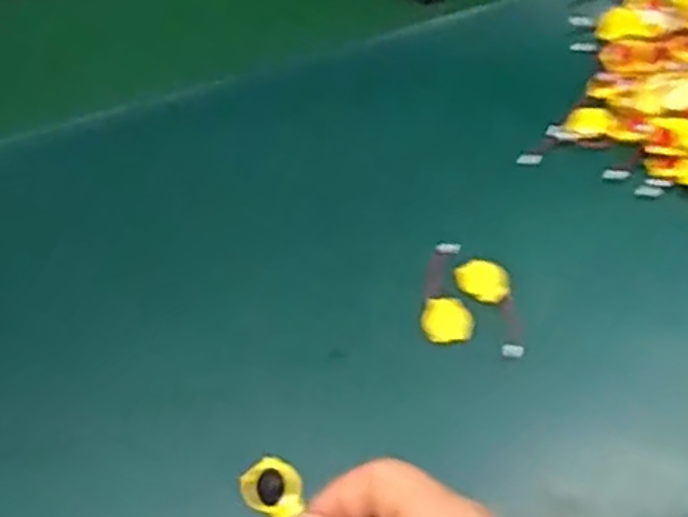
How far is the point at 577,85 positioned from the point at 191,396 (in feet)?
0.987

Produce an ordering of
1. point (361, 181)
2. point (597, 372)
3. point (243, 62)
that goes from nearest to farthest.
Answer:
point (597, 372), point (361, 181), point (243, 62)

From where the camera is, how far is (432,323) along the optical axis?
0.478 m

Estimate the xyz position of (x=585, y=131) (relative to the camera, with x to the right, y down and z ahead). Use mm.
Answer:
(143, -75, 529)

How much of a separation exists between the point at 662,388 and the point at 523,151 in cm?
15.8

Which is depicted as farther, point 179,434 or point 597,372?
point 179,434

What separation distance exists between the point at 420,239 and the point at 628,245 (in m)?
0.115

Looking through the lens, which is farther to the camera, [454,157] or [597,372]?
[454,157]

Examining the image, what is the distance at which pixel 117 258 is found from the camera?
0.531 metres

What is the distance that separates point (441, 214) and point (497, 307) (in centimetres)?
6.5

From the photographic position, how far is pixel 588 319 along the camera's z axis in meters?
0.479

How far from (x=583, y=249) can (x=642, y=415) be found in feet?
0.317

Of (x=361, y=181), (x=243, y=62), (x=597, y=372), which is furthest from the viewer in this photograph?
(x=243, y=62)

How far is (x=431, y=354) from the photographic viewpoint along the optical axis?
48.6 cm

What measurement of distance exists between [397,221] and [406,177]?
0.091 ft

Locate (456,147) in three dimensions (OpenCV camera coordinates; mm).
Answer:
(67, -66, 528)

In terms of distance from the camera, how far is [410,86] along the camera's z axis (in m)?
0.540

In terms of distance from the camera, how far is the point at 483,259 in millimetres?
495

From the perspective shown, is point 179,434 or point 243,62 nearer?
point 179,434

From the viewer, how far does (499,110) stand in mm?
540

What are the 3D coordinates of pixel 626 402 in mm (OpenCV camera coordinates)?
(147, 75, 461)

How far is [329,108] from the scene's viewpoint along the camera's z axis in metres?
0.527

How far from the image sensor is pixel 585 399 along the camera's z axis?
0.462 metres
